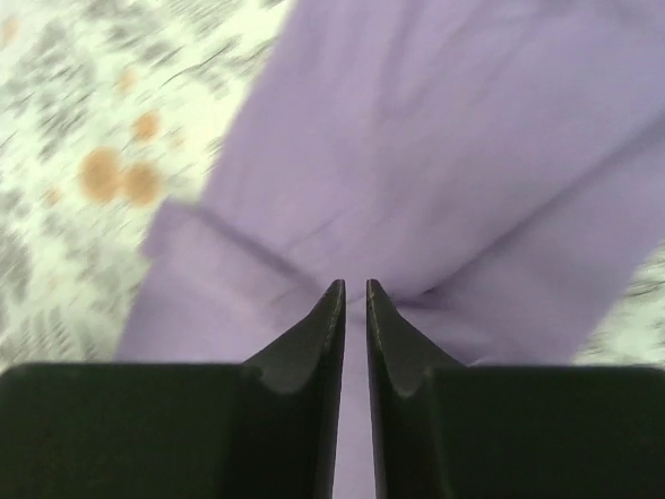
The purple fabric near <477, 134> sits 11.3 cm from the gripper's fingertips.
